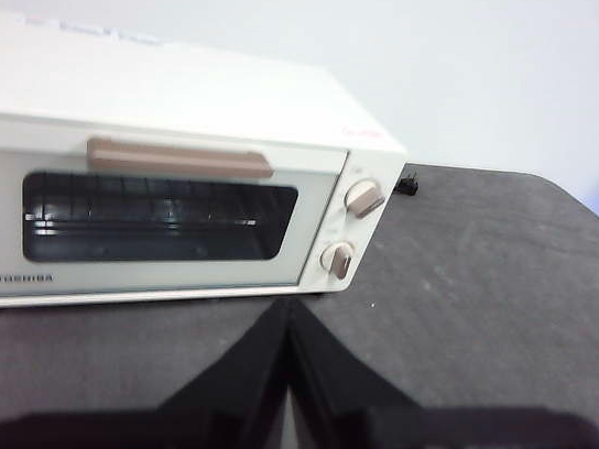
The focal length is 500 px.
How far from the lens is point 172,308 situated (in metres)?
0.501

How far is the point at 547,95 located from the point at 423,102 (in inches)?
11.22

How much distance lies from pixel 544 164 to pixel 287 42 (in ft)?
2.296

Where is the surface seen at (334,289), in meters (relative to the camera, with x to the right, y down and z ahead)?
(0.038, 0.072, 0.552)

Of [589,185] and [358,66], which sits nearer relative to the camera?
[358,66]

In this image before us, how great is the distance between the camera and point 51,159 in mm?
348

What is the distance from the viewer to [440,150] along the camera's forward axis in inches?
39.66

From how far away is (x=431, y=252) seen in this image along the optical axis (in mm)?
738

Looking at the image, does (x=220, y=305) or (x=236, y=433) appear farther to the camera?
(x=220, y=305)

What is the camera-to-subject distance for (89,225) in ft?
1.365

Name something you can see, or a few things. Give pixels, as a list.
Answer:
- oven [163,207]

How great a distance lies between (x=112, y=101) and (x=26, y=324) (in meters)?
0.216

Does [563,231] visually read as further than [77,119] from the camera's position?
Yes

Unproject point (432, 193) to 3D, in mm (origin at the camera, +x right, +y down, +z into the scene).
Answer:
(239, -57, 907)

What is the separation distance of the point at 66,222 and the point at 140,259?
0.229 feet

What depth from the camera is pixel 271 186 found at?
0.442 metres

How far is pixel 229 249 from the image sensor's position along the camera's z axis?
48.1cm

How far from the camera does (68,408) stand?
38.7 cm
